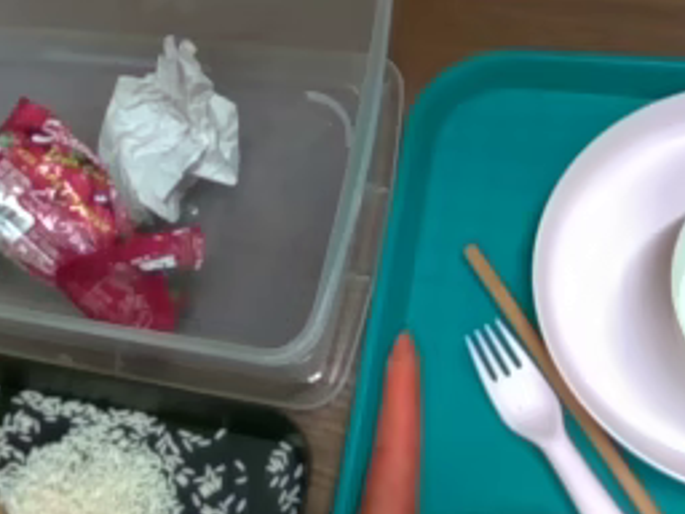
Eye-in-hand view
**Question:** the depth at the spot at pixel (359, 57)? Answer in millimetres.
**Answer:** approx. 447 millimetres

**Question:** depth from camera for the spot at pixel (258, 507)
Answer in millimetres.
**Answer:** approx. 399 millimetres

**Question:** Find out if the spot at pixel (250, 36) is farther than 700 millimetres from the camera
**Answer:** no

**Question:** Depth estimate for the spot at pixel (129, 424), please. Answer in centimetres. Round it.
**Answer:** approx. 42 centimetres

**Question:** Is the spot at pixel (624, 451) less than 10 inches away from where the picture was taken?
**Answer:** no

